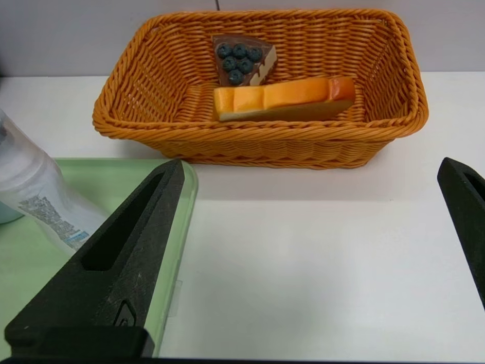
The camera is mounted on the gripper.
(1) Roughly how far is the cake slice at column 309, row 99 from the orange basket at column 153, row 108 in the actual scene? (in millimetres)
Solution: 188 millimetres.
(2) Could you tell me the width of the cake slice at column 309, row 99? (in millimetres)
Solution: 31 millimetres.
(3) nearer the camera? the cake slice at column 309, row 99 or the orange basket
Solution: The cake slice.
